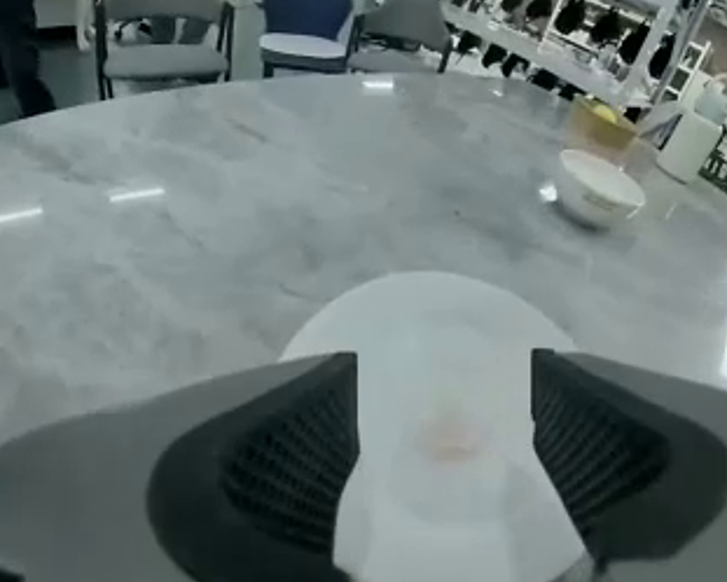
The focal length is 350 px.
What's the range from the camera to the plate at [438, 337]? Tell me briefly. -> In camera coordinates, the plate at [438, 337] has a depth of 7.7 inches.
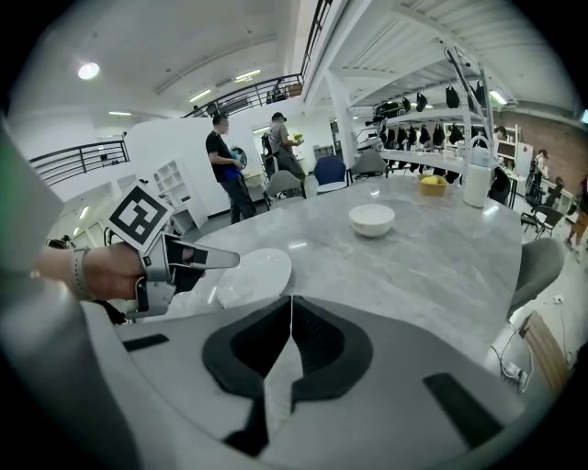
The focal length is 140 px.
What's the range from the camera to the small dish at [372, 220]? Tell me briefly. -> In camera coordinates, the small dish at [372, 220] has a depth of 10.5 inches.
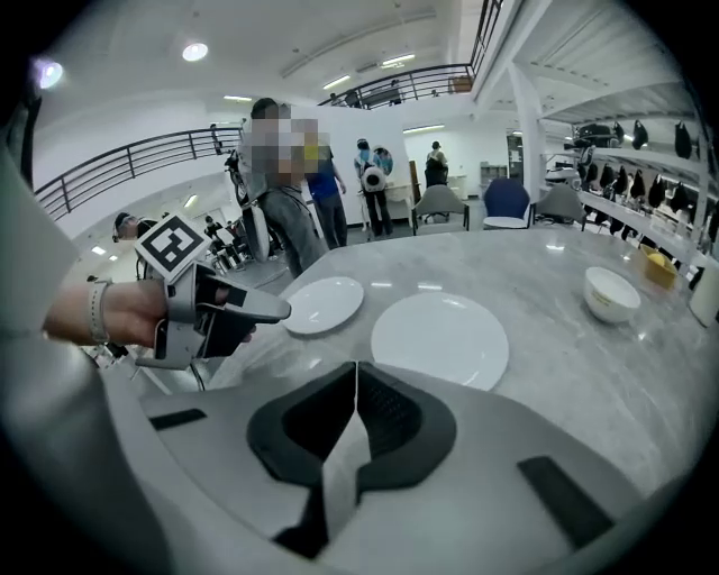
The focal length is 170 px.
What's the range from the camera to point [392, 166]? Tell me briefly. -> In camera coordinates, point [392, 166] has a depth of 114.0 inches.
